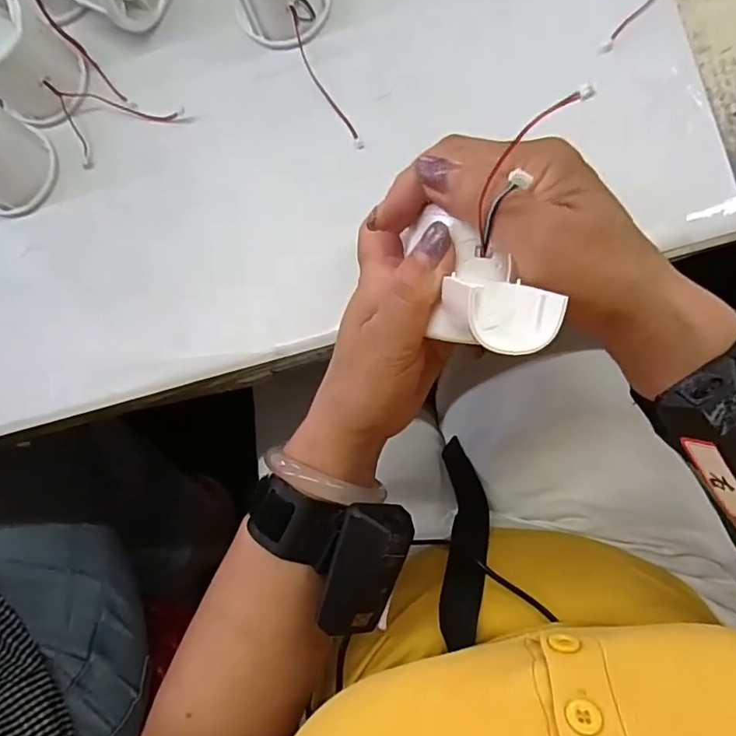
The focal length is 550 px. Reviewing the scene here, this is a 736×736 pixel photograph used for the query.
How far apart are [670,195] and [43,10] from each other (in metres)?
0.391

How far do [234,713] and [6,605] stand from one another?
1.104 ft

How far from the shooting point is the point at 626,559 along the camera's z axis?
0.347 metres

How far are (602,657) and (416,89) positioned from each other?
0.324m

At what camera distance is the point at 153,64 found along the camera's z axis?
14.59 inches

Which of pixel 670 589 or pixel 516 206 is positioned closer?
pixel 516 206

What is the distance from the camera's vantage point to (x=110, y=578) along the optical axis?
21.46 inches

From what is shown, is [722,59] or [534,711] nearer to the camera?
[534,711]

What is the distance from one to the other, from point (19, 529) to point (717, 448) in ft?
1.884

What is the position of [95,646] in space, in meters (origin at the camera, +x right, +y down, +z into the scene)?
(-0.249, 0.258, 0.495)

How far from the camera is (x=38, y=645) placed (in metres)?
0.483

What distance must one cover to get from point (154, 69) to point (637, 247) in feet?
1.030

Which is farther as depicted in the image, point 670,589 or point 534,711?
point 670,589

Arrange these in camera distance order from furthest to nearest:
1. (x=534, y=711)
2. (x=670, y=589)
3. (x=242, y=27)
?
(x=242, y=27) > (x=670, y=589) > (x=534, y=711)

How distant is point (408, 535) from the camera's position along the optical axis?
25.5cm

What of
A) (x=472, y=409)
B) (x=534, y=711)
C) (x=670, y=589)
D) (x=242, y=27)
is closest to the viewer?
(x=534, y=711)

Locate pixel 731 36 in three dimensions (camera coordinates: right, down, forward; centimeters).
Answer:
(20.8, -18.6, 31.7)

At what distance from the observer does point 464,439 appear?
1.458 ft

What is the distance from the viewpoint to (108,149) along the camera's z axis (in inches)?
14.41

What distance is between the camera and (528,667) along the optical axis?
20.2 cm

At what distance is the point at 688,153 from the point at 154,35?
0.330 metres

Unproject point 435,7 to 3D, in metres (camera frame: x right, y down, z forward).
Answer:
(0.043, -0.219, 0.358)

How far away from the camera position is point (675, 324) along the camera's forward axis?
0.225 metres
